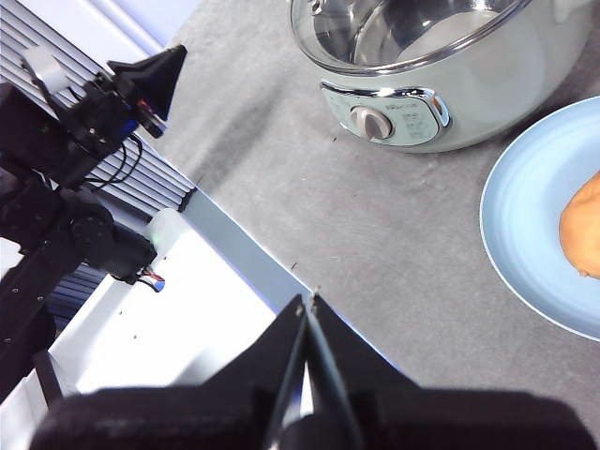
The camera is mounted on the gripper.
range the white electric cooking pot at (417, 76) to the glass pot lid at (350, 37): 16.5 centimetres
